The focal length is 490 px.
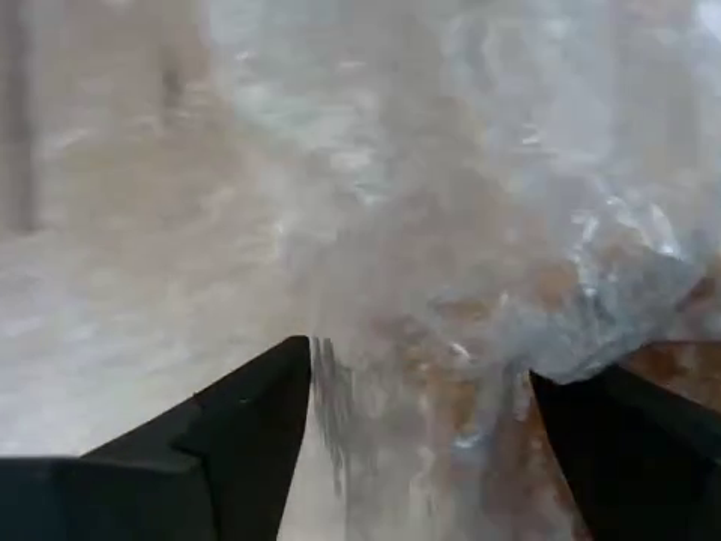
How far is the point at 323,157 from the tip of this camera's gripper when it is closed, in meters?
0.11

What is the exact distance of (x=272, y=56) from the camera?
0.633 feet

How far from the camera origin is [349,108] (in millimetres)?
193

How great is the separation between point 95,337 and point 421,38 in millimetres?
174

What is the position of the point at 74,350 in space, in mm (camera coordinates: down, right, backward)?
(31, -111, -192)

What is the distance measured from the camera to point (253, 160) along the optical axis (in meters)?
0.19

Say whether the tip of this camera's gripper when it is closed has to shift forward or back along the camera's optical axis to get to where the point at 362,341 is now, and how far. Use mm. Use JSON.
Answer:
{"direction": "forward", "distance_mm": 82}

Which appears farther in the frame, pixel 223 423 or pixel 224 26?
pixel 224 26

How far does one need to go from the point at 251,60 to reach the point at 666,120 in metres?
0.17

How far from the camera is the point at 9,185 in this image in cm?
19.2

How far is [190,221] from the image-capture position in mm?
193

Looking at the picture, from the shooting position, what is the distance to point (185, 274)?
0.19 m

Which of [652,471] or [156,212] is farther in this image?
[156,212]

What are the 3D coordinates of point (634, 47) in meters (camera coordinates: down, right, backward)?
(-0.092, 0.113, -0.194)

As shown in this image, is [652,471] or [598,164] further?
[598,164]

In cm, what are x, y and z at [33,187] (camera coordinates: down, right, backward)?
(-3.2, -12.6, -19.2)

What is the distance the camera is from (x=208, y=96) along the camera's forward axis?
193mm

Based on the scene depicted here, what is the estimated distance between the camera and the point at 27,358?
0.19 metres

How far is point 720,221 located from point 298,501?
205mm

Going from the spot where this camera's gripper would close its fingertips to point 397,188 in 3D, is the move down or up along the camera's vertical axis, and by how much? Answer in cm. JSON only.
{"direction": "up", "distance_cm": 5.2}

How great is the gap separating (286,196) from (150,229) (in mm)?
54

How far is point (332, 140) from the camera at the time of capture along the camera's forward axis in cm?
19.3

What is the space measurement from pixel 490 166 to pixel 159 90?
133 mm

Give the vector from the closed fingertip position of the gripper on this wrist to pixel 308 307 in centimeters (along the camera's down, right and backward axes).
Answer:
(-0.5, -3.5, -8.4)

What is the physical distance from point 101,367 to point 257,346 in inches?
2.40
